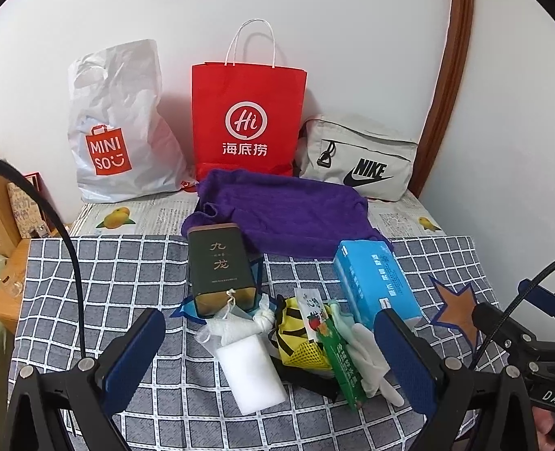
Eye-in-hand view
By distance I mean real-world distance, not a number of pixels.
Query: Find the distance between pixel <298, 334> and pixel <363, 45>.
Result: Approximately 68.5cm.
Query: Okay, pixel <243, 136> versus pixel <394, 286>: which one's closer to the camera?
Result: Pixel <394, 286>.
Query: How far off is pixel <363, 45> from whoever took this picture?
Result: Approximately 51.0cm.
